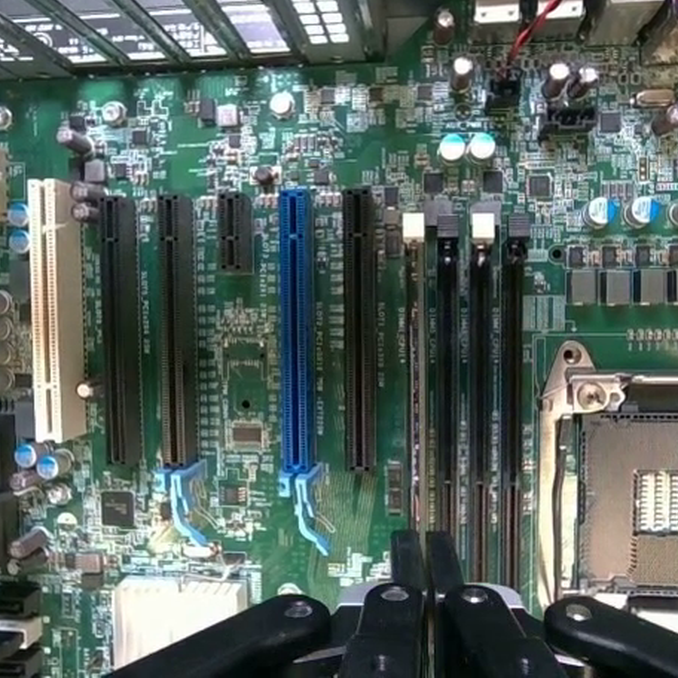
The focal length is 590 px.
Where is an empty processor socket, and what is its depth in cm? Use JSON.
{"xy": [662, 486], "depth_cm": 18.6}
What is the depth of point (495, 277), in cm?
18.8
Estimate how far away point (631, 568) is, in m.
0.19
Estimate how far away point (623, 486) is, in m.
0.19
